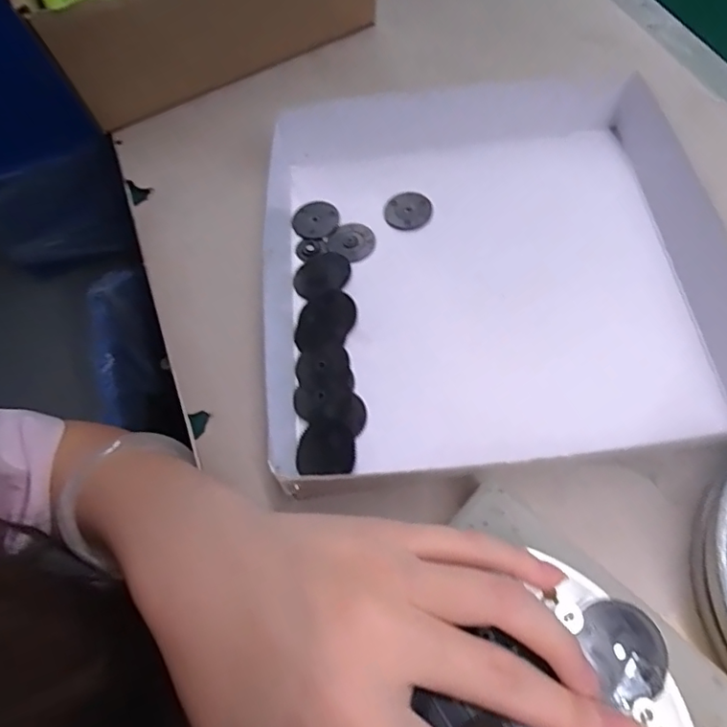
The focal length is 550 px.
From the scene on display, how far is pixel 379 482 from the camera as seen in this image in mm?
213

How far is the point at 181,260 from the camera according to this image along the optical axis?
13.30 inches

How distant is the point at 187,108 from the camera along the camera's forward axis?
15.00 inches

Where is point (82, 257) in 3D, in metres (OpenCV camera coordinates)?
(-0.606, -0.233, 1.219)

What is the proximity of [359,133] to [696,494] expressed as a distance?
25.0 centimetres

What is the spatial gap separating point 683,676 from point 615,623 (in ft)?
0.12

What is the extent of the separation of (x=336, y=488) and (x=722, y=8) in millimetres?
926

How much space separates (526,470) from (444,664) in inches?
3.26

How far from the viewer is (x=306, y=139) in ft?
1.01

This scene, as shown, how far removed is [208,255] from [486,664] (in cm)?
26.8

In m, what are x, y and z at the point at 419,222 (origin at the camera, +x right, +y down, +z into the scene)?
(0.031, -0.079, 0.304)

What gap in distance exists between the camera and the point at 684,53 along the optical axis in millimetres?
338

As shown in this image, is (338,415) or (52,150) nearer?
(338,415)

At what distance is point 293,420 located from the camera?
260 mm

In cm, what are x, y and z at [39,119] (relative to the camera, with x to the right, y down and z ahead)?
(-42.1, -32.0, 72.6)

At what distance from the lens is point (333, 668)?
141mm

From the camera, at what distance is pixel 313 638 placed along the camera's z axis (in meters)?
0.15

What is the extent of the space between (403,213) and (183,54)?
0.752ft

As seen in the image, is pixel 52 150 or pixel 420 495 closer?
pixel 420 495

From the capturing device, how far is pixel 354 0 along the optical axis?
0.39m

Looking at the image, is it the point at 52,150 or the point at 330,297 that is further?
the point at 52,150

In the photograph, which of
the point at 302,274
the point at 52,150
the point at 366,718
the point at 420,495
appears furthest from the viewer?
the point at 52,150

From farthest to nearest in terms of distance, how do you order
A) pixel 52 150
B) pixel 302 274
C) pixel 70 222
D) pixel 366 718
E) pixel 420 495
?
pixel 70 222 > pixel 52 150 > pixel 302 274 > pixel 420 495 > pixel 366 718
